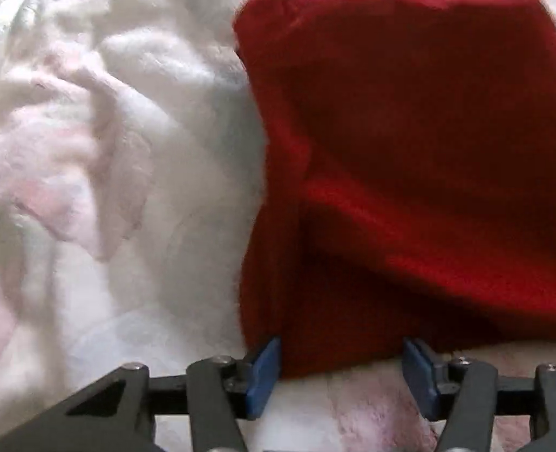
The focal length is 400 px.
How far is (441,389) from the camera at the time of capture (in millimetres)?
90

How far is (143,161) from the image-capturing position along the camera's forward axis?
0.219 meters

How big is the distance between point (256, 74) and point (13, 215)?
0.156 metres

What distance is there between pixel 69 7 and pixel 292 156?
36.4cm

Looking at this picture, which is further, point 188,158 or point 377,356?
point 188,158

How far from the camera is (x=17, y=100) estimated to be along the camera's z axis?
10.64 inches

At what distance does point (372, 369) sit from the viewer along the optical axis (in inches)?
6.12

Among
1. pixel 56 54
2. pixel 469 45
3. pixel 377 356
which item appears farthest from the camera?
pixel 56 54

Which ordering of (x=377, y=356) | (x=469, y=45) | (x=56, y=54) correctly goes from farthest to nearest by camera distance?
1. (x=56, y=54)
2. (x=469, y=45)
3. (x=377, y=356)

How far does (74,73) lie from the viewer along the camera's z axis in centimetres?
28.2

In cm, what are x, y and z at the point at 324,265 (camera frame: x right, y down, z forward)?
(2.0, 1.7, 17.5)

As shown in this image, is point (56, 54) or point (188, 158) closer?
point (188, 158)

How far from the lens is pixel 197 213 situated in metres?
0.200

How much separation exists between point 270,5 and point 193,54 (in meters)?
0.078

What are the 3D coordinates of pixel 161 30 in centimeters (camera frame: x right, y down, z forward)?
(-10.5, -16.6, 31.0)

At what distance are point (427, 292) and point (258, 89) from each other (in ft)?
0.445

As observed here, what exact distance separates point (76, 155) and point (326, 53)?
15.6 cm

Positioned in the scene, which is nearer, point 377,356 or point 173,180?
point 377,356

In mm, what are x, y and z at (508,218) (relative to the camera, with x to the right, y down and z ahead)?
(112, -5, 175)

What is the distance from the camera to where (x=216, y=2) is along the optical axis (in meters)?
0.322

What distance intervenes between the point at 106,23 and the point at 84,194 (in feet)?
0.732

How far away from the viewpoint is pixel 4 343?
15.6cm

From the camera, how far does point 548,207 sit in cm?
17.0
